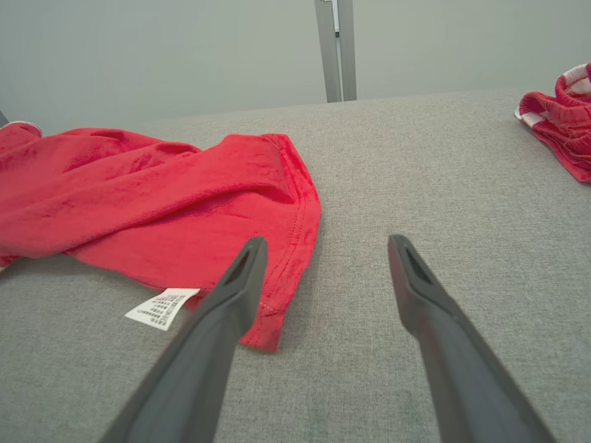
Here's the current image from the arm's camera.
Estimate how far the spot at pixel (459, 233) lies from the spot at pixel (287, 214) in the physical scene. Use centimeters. 12.7cm.
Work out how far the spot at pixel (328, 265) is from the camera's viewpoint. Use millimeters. 216mm.
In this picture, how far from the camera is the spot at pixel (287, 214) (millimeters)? 225mm.
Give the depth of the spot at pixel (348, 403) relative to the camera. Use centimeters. 15.9cm.
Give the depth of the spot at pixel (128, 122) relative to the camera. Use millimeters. 886mm.
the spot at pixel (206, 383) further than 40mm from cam Yep.
